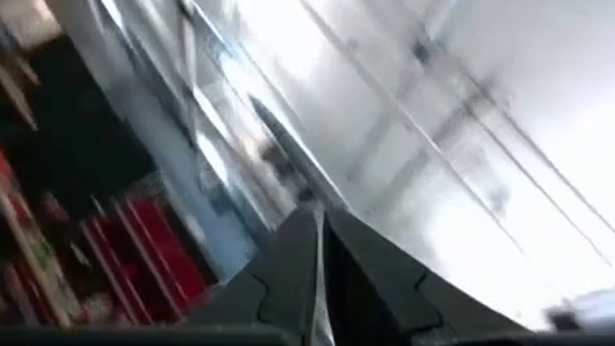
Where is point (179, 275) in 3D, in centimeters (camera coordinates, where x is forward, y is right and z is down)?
(435.2, -111.0, 87.8)

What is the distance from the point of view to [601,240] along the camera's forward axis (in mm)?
2298

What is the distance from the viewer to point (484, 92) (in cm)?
242.9

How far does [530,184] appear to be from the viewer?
8.138 ft

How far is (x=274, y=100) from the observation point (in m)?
4.132

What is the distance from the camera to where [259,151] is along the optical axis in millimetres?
4832

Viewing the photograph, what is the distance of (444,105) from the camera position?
8.866 ft

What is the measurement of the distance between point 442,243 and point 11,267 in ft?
8.147

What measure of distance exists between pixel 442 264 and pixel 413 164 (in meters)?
0.744

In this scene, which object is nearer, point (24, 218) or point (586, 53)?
point (586, 53)

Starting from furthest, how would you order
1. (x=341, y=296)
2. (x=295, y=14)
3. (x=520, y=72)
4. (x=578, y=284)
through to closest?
1. (x=295, y=14)
2. (x=578, y=284)
3. (x=520, y=72)
4. (x=341, y=296)

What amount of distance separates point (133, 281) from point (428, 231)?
2461mm

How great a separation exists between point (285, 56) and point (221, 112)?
4.946 ft

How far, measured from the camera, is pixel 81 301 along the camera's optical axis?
3.196 m

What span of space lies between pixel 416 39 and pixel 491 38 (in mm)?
447

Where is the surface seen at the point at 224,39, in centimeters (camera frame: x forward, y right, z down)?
(431.3, -72.4, -116.2)

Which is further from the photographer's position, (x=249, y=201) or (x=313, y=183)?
(x=249, y=201)

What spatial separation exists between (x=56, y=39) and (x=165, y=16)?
1.058 m

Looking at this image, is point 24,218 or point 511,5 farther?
point 24,218

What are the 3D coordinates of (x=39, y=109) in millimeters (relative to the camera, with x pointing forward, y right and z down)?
(4306, -2379, -558)

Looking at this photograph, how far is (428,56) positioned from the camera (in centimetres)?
263.3

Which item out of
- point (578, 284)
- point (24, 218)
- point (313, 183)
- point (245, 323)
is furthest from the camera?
point (313, 183)

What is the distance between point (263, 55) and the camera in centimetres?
396.3
